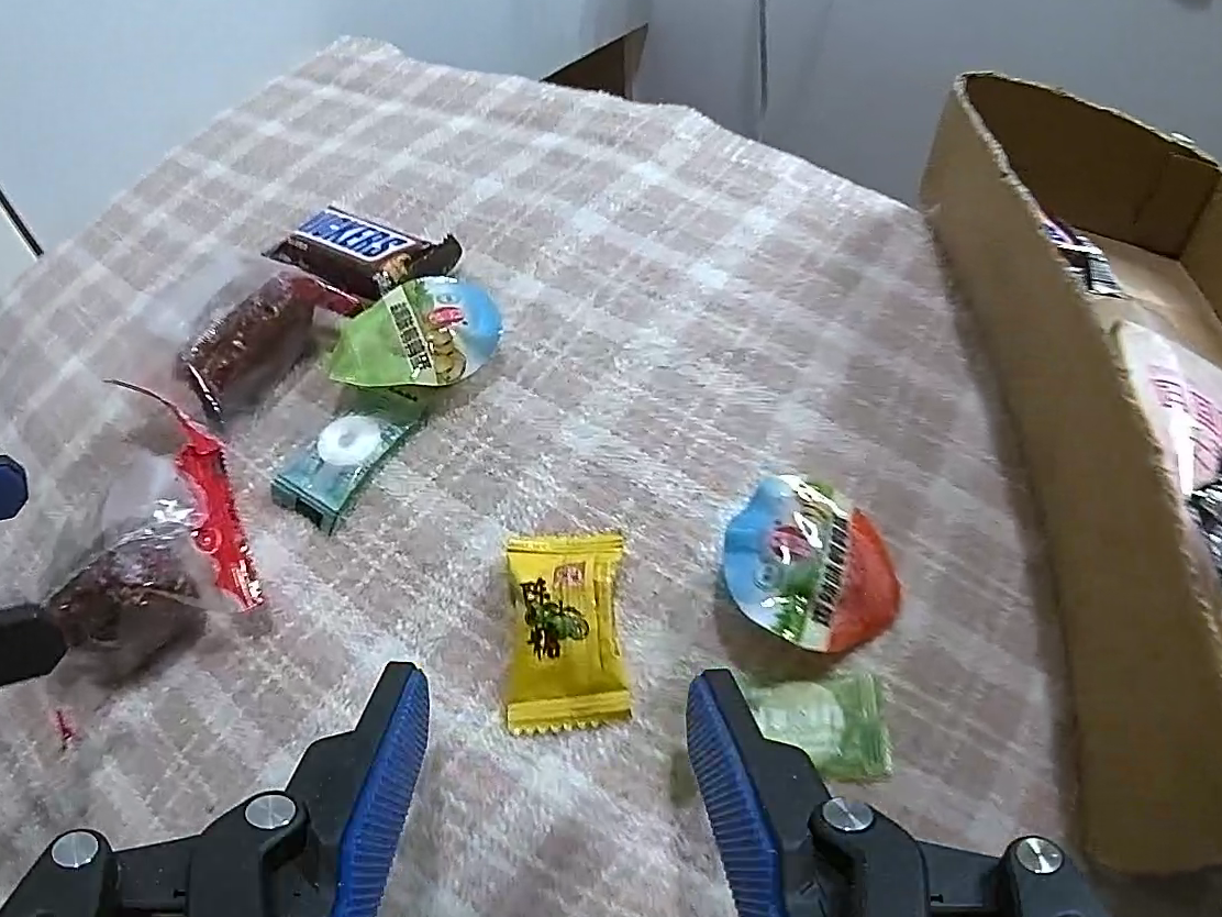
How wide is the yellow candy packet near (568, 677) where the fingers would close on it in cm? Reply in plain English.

I'd put it at 2.2 cm.

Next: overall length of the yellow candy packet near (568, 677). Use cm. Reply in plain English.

Estimated 4.4 cm.

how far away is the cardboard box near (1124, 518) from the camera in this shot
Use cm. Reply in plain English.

It's roughly 10.5 cm from the lens.

